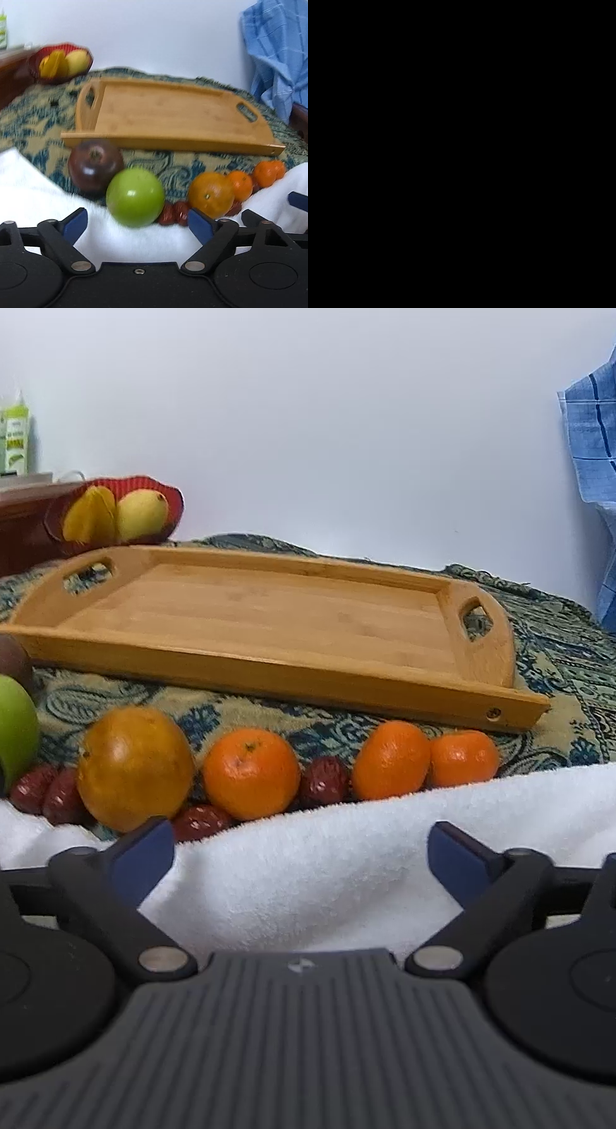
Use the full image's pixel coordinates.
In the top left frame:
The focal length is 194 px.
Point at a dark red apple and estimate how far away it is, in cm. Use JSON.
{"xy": [95, 166], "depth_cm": 20.0}
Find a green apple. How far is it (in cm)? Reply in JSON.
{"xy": [135, 197], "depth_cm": 17.0}
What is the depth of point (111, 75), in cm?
59.7
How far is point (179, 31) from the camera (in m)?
0.667
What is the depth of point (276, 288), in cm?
3.9
